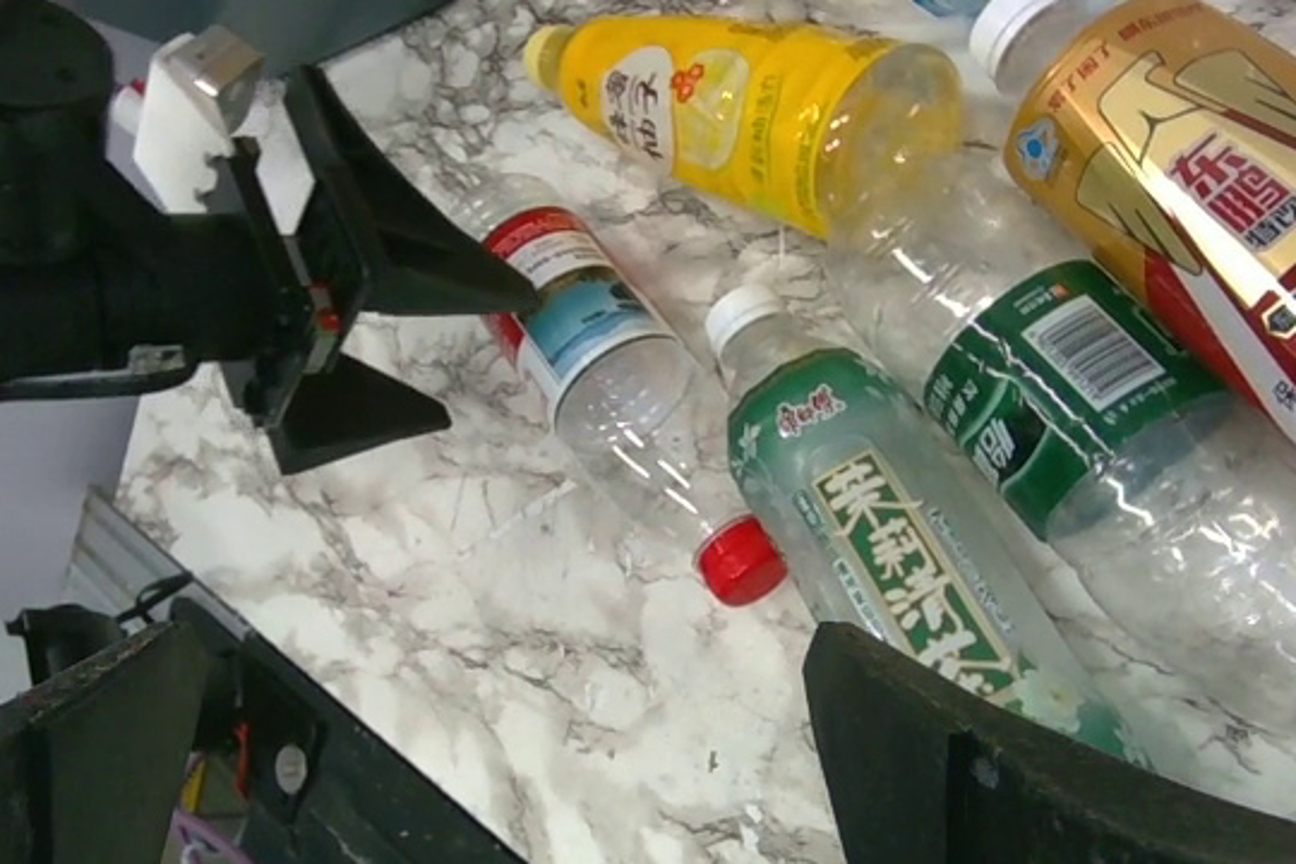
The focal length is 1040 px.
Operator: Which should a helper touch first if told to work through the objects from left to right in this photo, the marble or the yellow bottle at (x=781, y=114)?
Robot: the marble
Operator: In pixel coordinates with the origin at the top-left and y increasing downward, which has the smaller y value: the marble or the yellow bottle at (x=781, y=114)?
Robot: the yellow bottle
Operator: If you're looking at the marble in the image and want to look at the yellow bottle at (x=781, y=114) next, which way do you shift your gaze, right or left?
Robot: right
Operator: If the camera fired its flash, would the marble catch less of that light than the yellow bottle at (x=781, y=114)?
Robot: yes
